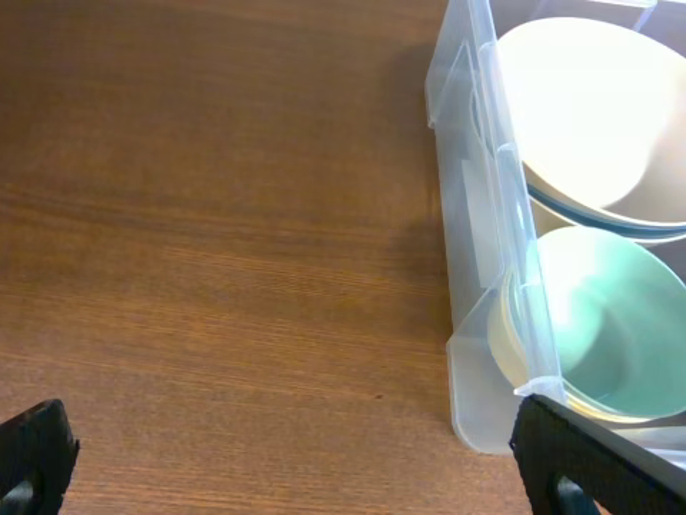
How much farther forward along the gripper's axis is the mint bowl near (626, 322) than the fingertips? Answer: 191 millimeters.
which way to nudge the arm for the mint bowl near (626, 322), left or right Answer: Right.
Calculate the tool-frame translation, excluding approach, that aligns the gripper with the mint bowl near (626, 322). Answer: 224 millimeters right; 104 millimeters down.
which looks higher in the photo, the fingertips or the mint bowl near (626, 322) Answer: The mint bowl near (626, 322).
